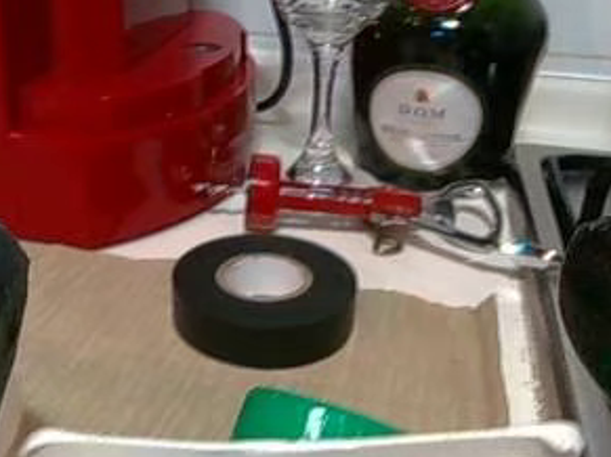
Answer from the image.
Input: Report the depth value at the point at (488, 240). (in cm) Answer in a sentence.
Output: In camera coordinates, the point at (488, 240) has a depth of 39 centimetres.
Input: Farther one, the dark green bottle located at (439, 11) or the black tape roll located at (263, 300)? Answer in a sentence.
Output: From the camera's viewpoint, the farther of the dark green bottle located at (439, 11) and the black tape roll located at (263, 300) is the dark green bottle.
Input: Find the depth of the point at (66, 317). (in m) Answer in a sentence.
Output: The point at (66, 317) appears at a camera distance of 0.32 metres.
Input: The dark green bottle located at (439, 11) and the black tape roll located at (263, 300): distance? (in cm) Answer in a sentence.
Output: The dark green bottle located at (439, 11) and the black tape roll located at (263, 300) sit about 18 centimetres from each other.
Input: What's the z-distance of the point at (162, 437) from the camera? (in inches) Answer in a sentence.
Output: From where the picture was taken, the point at (162, 437) is about 10 inches away.
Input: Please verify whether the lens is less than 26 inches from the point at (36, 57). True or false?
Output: True.
